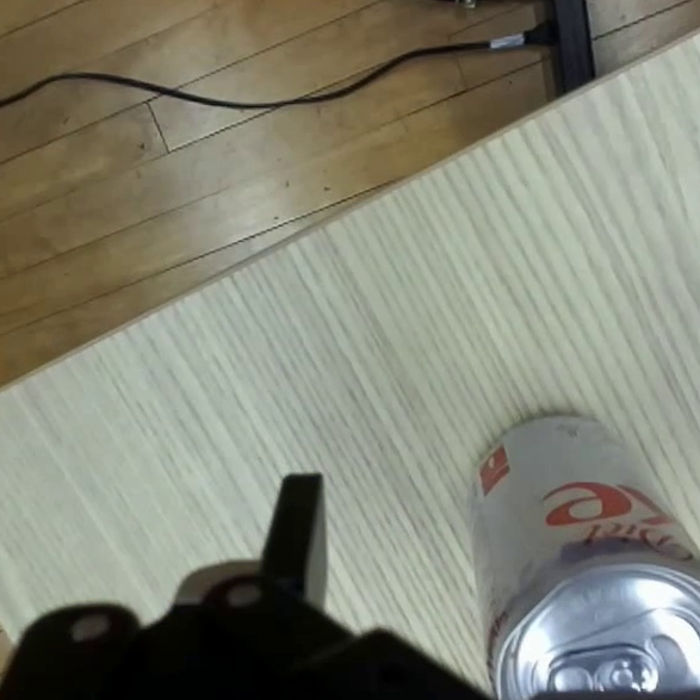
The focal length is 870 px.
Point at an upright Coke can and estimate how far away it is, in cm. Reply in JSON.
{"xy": [598, 564], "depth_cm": 18.1}
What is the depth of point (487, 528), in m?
0.233
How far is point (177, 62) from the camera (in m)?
0.935
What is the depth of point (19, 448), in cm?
28.8
